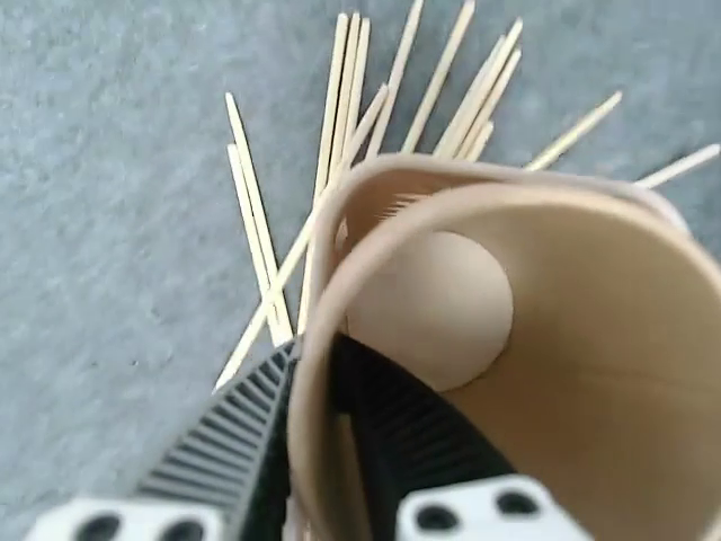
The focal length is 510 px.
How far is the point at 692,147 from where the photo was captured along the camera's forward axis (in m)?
0.217

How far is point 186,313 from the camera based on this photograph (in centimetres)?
24.3

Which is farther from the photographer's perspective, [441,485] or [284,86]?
[284,86]

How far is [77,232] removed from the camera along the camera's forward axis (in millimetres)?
240

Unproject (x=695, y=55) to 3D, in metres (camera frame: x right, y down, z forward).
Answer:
(0.144, -0.087, 0.213)

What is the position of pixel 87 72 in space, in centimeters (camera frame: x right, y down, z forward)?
(-11.7, -8.6, 23.0)

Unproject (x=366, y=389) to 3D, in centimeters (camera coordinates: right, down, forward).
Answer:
(0.4, 2.6, 11.0)

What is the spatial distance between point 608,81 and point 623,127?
0.020m

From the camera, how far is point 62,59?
23.0 cm

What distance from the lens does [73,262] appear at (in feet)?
0.796

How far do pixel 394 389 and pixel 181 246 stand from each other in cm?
16.0

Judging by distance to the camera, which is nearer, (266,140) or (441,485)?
(441,485)

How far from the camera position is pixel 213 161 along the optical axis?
23.2 centimetres

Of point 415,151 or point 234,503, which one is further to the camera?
point 415,151

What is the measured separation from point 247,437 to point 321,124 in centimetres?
16.2

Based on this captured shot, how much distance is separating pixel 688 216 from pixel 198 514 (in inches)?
9.11

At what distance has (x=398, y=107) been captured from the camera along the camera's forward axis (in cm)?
22.2

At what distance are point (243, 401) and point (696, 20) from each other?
236 millimetres

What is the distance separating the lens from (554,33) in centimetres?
21.3

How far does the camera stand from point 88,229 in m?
0.240
